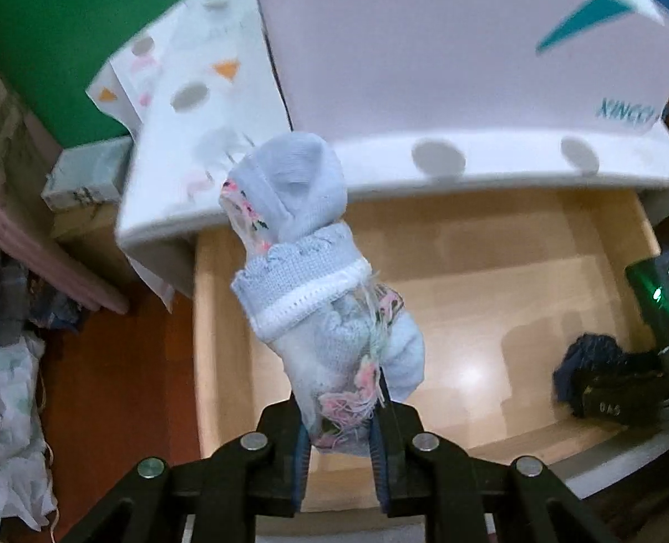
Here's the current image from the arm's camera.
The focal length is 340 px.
<question>Next: the spot at pixel (592,107) or the spot at pixel (72,108), which is closer to the camera?</question>
<answer>the spot at pixel (592,107)</answer>
<question>I'd like the distance from the camera to the spot at pixel (402,86).</question>
<answer>0.154 m</answer>
<question>I need to know which is nearer the camera, the spot at pixel (110,87) or the spot at pixel (134,313).</question>
<answer>the spot at pixel (110,87)</answer>
<question>Say the depth of the spot at pixel (516,37).</question>
<answer>0.121 m</answer>
<question>Estimate the distance that separates the spot at pixel (476,447) and the spot at pixel (134,313).</question>
<answer>0.701 m</answer>
<question>What's the distance from my viewpoint to the spot at pixel (476,447)?</question>
<answer>0.238 m</answer>
